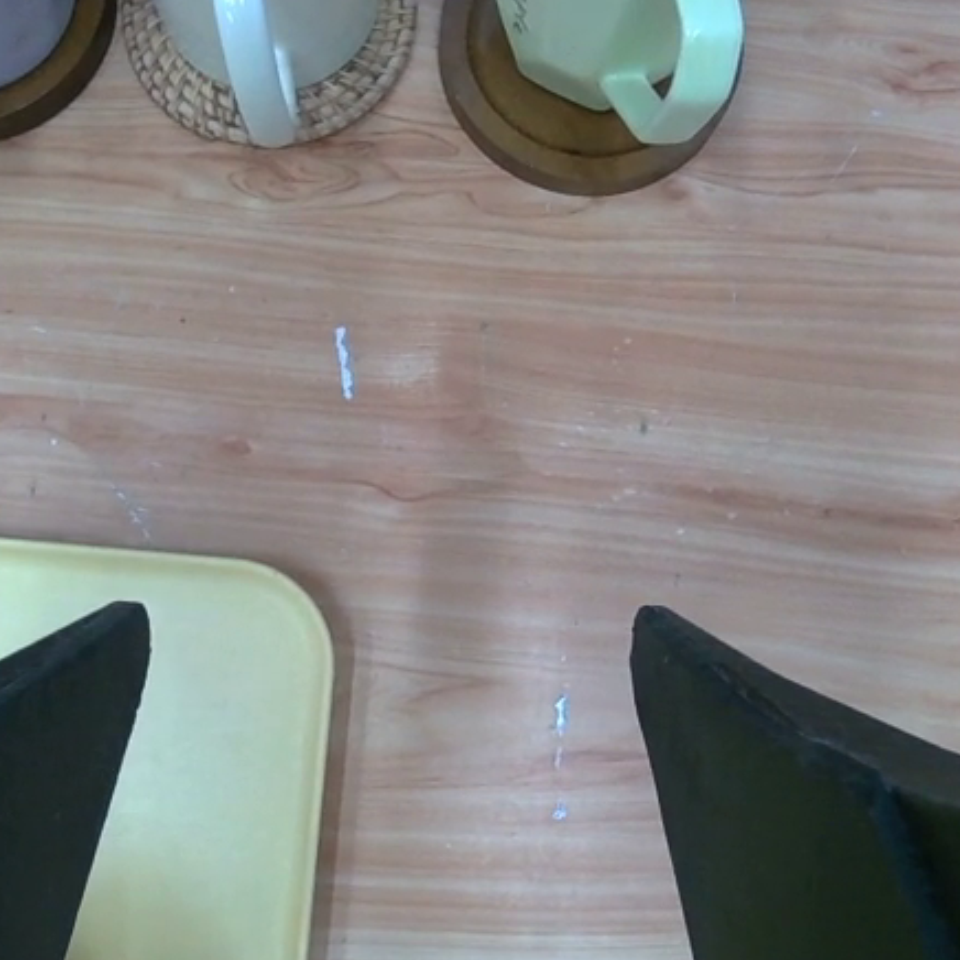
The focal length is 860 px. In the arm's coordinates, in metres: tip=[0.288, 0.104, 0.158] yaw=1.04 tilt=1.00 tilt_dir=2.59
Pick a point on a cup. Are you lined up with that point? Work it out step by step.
Cup: pixel (597, 49)
Spot straight below the gripper: (392, 631)
Error right in the picture ≈ 0.060 m
Error up in the picture ≈ 0.173 m
Picture right, in the arm's axes = (cos(yaw), sin(yaw)) = (cos(1.04), sin(1.04)) = (0.506, 0.862)
Picture up, in the arm's axes = (-sin(yaw), cos(yaw)) = (-0.862, 0.506)
Move = error right × picture right + error up × picture up = 0.060 × (0.506, 0.862) + 0.173 × (-0.862, 0.506) = (-0.119, 0.139) m
Goal = tip + move = (0.288, 0.104) + (-0.119, 0.139) = (0.169, 0.243) m
Distance to move = √((-0.119)² + 0.139²) = 0.183 m
Lined up (within 0.02 m)? 0.183 ≥ 0.02, so no
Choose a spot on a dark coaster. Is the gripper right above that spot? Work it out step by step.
Dark coaster: pixel (544, 137)
Spot straight below the gripper: (392, 631)
Error right in the picture ≈ 0.052 m
Error up in the picture ≈ 0.172 m
Picture right, in the arm's axes = (cos(yaw), sin(yaw)) = (cos(1.04), sin(1.04)) = (0.506, 0.862)
Picture up, in the arm's axes = (-sin(yaw), cos(yaw)) = (-0.862, 0.506)
Move = error right × picture right + error up × picture up = 0.052 × (0.506, 0.862) + 0.172 × (-0.862, 0.506) = (-0.122, 0.132) m
Goal = tip + move = (0.288, 0.104) + (-0.122, 0.132) = (0.166, 0.236) m
Distance to move = √((-0.122)² + 0.132²) = 0.180 m
Lined up (within 0.02 m)? 0.180 ≥ 0.02, so no
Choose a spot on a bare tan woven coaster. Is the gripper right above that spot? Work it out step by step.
Bare tan woven coaster: pixel (188, 93)
Spot straight below the gripper: (392, 631)
Error right in the picture ≈ -0.075 m
Error up in the picture ≈ 0.190 m
Picture right, in the arm's axes = (cos(yaw), sin(yaw)) = (cos(1.04), sin(1.04)) = (0.506, 0.862)
Picture up, in the arm's axes = (-sin(yaw), cos(yaw)) = (-0.862, 0.506)
Move = error right × picture right + error up × picture up = -0.075 × (0.506, 0.862) + 0.190 × (-0.862, 0.506) = (-0.202, 0.031) m
Goal = tip + move = (0.288, 0.104) + (-0.202, 0.031) = (0.086, 0.135) m
Distance to move = √((-0.202)² + 0.031²) = 0.204 m
Lined up (within 0.02 m)? 0.204 ≥ 0.02, so no
